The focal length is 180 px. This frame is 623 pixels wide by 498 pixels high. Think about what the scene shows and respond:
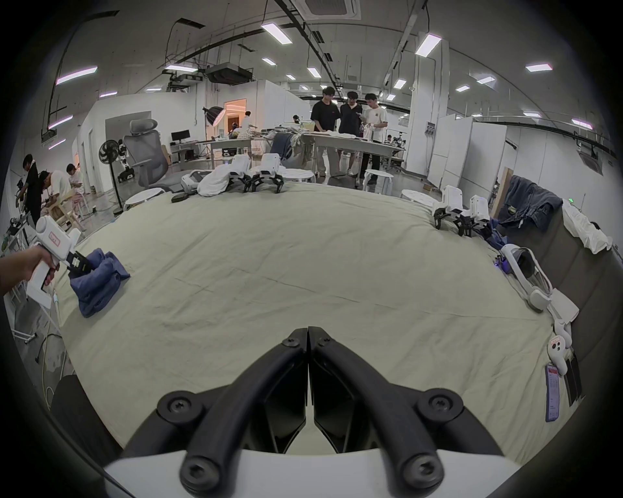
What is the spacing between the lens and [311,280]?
361 mm

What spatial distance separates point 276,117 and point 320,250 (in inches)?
285.46

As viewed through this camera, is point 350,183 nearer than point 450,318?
No

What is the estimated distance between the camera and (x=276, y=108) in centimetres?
546.0

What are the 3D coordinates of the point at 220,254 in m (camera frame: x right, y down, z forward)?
(-0.217, 0.012, 0.408)

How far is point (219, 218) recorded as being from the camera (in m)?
0.568

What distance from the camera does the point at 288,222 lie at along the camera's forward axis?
0.565m

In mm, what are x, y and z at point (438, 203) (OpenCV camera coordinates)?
(611, -221, 733)

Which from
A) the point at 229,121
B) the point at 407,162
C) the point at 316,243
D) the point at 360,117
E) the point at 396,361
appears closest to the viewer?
the point at 396,361

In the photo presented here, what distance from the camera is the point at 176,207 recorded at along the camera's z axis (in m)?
0.647

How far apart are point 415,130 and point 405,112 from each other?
1.593m

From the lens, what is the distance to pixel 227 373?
195 mm

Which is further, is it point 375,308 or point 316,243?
point 316,243

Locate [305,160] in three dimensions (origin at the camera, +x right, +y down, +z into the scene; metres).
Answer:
(-0.085, -1.244, 2.383)

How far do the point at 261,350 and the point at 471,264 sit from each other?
24.81 inches

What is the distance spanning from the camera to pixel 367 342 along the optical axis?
0.832 ft

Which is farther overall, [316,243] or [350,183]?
[350,183]

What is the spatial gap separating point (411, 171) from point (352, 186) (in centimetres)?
329.8

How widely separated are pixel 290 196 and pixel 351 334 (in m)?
0.650

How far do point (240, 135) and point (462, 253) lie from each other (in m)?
2.765

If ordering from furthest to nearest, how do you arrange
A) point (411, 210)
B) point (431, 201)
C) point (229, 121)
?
point (229, 121) → point (431, 201) → point (411, 210)

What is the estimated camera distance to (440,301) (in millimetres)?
325

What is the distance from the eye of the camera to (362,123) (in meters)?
2.770
